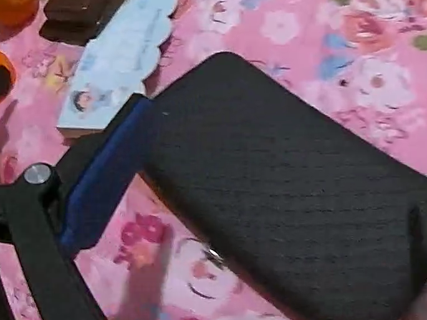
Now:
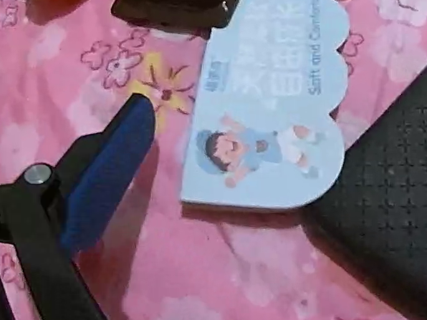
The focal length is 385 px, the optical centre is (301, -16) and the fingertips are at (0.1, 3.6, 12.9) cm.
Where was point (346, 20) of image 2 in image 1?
[169, 29]
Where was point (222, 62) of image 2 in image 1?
[92, 56]
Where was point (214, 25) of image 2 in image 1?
[91, 37]
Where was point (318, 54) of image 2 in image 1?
[146, 49]
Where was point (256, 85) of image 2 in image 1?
[107, 67]
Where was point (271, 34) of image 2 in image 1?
[123, 39]
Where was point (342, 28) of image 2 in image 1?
[165, 34]
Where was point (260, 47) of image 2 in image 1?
[115, 47]
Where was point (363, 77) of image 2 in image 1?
[176, 64]
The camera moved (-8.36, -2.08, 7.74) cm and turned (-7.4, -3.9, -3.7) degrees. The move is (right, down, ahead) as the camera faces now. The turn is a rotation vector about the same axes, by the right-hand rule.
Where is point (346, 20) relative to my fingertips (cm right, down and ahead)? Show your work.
Same point in image 1: (169, 29)
Lens distortion: small
Without the rotation = (169, 29) rotated by (7.4, 3.9, 3.7) degrees = (197, -29)
Parallax in x = 197 - 346 = -149 px
Pixels from centre = 197 - 301 = -104 px
Depth = (focal length × move right - pixels from centre × move ahead) / parallax = (385 × (-8.36) - (-104) × 7.74) / (-149) = (-3218.6 - (-804.96)) / (-149) = -2413.64 / (-149) = 16.2 cm
Right of the camera = (x - centre x) × depth / focal length = (346 - 301) × 16.2 / 385 = 1.9 cm
Down from the camera = (y - centre y) × depth / focal length = (20 - (-16)) × 16.2 / 385 = 1.5 cm
Offset = (right, down, depth) - fingertips = (1.9, 1.5, 16.2) - (0.1, 3.6, 12.9) = (1.8, -2.1, 3.3) cm
Between the fingers? no
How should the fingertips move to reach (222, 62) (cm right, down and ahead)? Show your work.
Same point in image 1: (92, 56)
Lens distortion: too large to triangulate
Estimated depth ≈ 13.7 cm
Right of the camera ≈ -2.9 cm
Down from the camera ≈ 2.9 cm
Offset = (right, down, depth) - fingertips = (-2.9, 2.9, 13.7) - (0.1, 3.6, 12.9) = (-3.0, -0.7, 0.8) cm
Between the fingers? maybe
